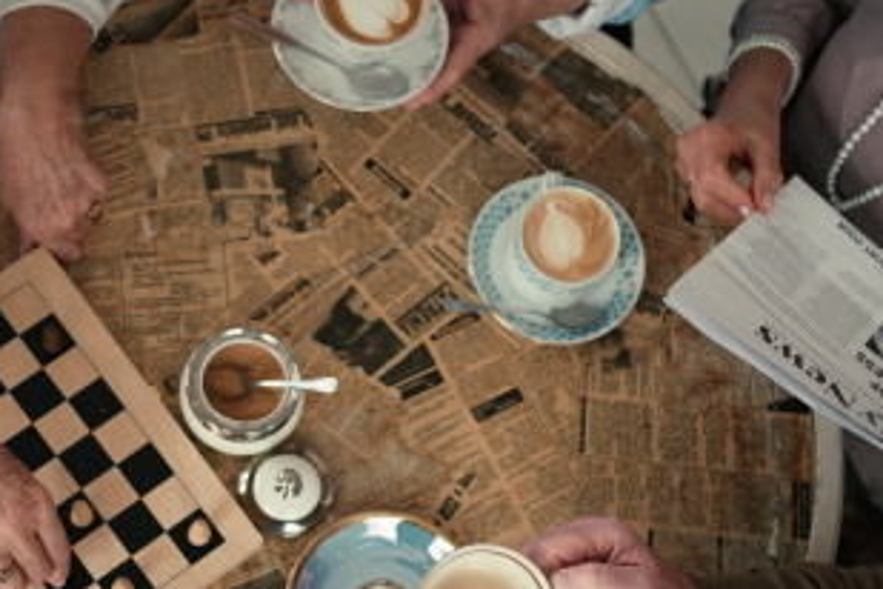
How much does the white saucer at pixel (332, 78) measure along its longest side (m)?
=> The maximum extent of the white saucer at pixel (332, 78) is roughly 0.144 m.
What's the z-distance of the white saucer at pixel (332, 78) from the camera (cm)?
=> The z-distance from the camera to the white saucer at pixel (332, 78) is 113.1 cm.
